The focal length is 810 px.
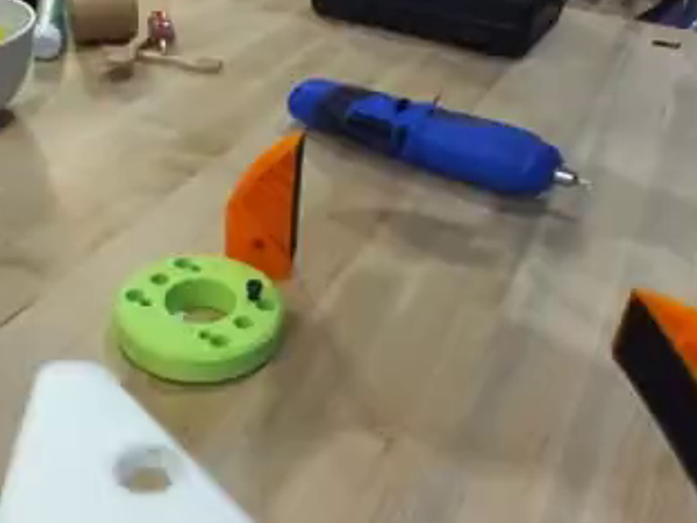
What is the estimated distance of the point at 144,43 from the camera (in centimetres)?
73.5

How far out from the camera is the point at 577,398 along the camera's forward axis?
1.383 ft

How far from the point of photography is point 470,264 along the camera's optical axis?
0.508m

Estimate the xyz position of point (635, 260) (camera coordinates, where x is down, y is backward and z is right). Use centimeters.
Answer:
(-0.1, -53.2, 17.6)

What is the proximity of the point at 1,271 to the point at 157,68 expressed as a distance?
31.6 centimetres

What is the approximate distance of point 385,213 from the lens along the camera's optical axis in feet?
1.793

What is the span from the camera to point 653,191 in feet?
2.001

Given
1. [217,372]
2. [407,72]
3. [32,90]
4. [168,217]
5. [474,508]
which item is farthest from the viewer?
[407,72]

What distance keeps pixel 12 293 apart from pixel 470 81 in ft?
1.509

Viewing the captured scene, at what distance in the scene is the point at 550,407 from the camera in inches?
16.33

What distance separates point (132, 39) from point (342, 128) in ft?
0.858

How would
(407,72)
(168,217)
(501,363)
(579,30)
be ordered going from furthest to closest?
(579,30) > (407,72) > (168,217) > (501,363)

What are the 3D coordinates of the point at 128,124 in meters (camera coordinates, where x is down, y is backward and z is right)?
(-0.107, -0.618, -0.171)

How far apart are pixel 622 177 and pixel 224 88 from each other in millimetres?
322

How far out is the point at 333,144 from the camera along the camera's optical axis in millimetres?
621

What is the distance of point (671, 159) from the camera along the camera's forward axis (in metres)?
0.653

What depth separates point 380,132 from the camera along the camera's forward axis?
591mm

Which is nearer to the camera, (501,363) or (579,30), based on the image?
(501,363)

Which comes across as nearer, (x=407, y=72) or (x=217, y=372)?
(x=217, y=372)

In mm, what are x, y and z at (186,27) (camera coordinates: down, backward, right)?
(-232, -797, -161)

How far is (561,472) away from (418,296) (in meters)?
0.134

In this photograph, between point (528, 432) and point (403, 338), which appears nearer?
point (528, 432)

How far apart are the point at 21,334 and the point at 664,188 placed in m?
0.454
